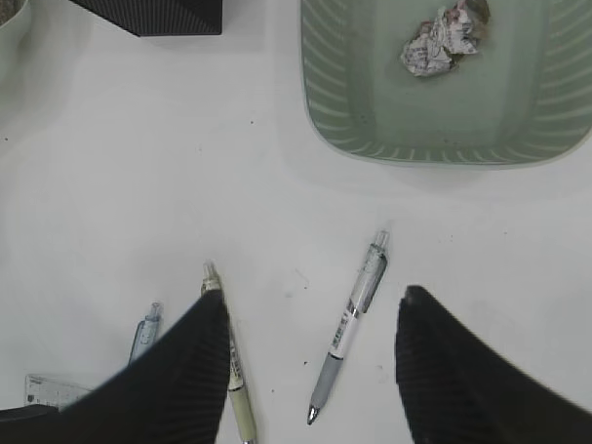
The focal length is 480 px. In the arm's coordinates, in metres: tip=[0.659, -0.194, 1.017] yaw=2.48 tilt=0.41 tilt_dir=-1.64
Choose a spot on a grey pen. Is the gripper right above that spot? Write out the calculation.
Grey pen: pixel (375, 262)
Going straight down, the gripper lands at: (377, 208)
Offset right in the image: about 0.000 m
Offset up in the image: about -0.038 m
Image right, in the arm's axes = (cos(yaw), sin(yaw)) = (cos(2.48), sin(2.48)) = (-0.789, 0.614)
Image up, in the arm's axes = (-sin(yaw), cos(yaw)) = (-0.614, -0.789)
Move = offset right * image right + offset up * image up = 0.000 * (-0.789, 0.614) + (-0.038) * (-0.614, -0.789) = (0.023, 0.030) m
Goal = tip + move = (0.659, -0.194) + (0.023, 0.030) = (0.682, -0.164) m
Length of the move = sqrt(0.023^2 + 0.030^2) = 0.038 m
Lined up (within 0.02 m)? 0.038 >= 0.02, so no
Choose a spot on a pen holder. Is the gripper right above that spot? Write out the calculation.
Pen holder: pixel (148, 10)
Going straight down, the gripper lands at: (377, 208)
Offset right in the image: about -0.142 m
Offset up in the image: about 0.129 m
Image right, in the arm's axes = (cos(yaw), sin(yaw)) = (cos(2.48), sin(2.48)) = (-0.789, 0.614)
Image up, in the arm's axes = (-sin(yaw), cos(yaw)) = (-0.614, -0.789)
Move = offset right * image right + offset up * image up = -0.142 * (-0.789, 0.614) + 0.129 * (-0.614, -0.789) = (0.033, -0.189) m
Goal = tip + move = (0.659, -0.194) + (0.033, -0.189) = (0.692, -0.383) m
Length of the move = sqrt(0.033^2 + (-0.189)^2) = 0.192 m
Lined up (within 0.02 m)? 0.192 >= 0.02, so no
